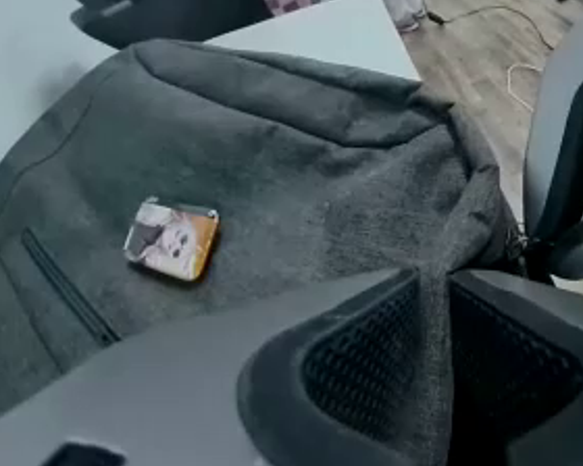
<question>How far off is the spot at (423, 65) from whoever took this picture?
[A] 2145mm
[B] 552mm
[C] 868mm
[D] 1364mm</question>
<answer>[D] 1364mm</answer>
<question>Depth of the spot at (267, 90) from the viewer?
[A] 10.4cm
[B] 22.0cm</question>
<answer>[B] 22.0cm</answer>
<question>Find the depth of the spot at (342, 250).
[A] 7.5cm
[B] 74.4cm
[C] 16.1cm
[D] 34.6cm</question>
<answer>[C] 16.1cm</answer>
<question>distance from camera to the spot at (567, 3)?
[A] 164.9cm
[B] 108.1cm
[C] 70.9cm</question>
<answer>[B] 108.1cm</answer>
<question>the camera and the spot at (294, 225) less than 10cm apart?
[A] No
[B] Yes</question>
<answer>[A] No</answer>
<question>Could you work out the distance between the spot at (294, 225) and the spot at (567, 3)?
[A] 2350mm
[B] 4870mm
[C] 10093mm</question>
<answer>[A] 2350mm</answer>
